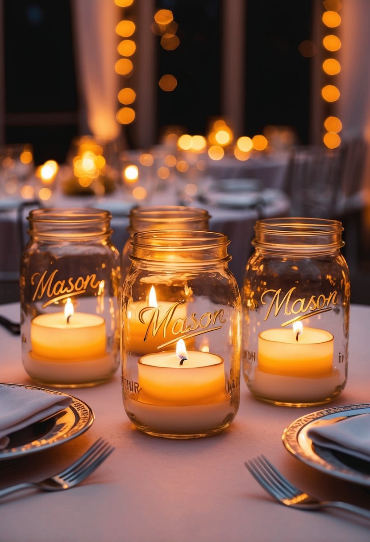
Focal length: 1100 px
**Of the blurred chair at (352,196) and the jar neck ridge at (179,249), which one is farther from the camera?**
The blurred chair, it's more distant.

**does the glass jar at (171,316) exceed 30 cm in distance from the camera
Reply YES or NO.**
YES.

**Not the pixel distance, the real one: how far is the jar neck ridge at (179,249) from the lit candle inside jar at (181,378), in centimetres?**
Looks like 8.4 cm.

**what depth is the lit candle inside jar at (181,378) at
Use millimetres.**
I'd say 713 mm.

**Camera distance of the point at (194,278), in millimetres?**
It's 738 mm away.

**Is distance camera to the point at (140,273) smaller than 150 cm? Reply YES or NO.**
YES.

